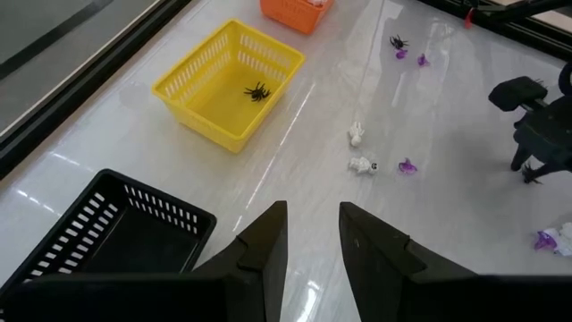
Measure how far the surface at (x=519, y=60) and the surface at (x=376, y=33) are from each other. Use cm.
28.2 centimeters
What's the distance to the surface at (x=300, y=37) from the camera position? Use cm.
45.8 centimeters
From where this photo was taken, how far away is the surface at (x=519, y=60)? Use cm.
53.3 centimeters
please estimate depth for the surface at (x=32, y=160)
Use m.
0.298 meters
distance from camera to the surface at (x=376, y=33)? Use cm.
49.7 centimeters
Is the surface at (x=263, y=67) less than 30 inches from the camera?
Yep
